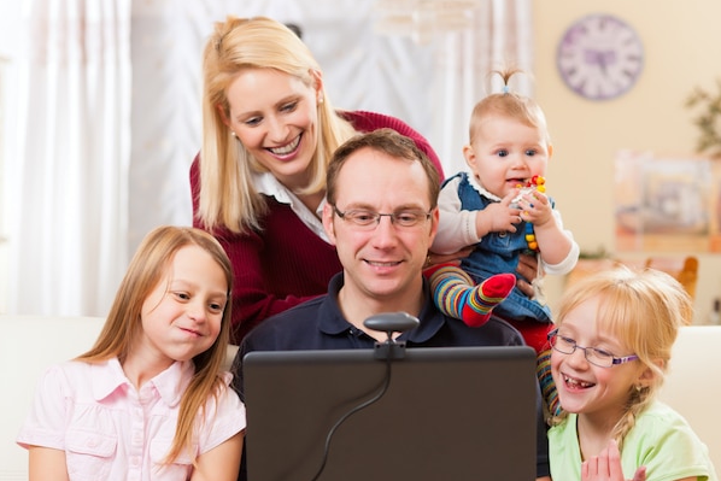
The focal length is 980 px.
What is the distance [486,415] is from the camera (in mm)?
1299

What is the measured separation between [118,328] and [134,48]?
3879 millimetres

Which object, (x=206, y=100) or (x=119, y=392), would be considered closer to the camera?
(x=119, y=392)

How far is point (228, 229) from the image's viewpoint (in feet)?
7.55

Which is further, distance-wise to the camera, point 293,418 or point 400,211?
point 400,211

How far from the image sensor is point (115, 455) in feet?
5.97

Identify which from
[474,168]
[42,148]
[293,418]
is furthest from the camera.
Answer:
[42,148]

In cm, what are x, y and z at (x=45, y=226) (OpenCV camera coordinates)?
(-172, -8, 539)

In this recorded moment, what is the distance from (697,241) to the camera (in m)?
5.61

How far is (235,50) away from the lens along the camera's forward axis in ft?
7.27

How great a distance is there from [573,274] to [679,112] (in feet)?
4.48

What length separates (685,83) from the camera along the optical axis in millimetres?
5630

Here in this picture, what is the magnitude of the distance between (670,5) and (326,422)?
4.98 meters

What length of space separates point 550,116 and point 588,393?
403 cm

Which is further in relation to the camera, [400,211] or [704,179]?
[704,179]

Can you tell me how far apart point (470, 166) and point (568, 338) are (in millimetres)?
492

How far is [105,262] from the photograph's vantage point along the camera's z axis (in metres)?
5.41

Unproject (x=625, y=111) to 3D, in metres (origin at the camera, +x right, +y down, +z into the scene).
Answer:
(1.51, -0.74, 5.62)

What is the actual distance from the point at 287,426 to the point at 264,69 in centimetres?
111

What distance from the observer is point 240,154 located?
233 centimetres

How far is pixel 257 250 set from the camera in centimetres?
240

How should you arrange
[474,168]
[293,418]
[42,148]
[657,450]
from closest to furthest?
1. [293,418]
2. [657,450]
3. [474,168]
4. [42,148]

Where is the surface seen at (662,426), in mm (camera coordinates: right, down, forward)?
(536, 330, 1746)
